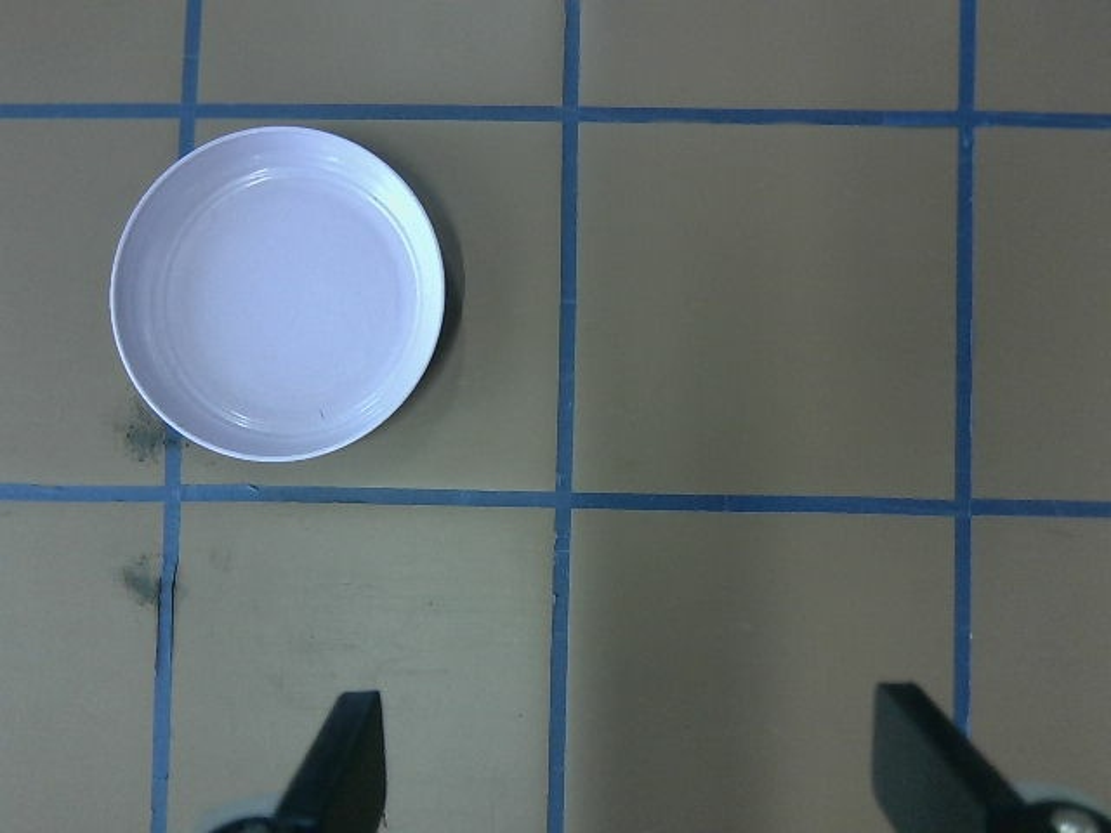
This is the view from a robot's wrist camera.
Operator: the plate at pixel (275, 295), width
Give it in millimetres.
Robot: 197 millimetres
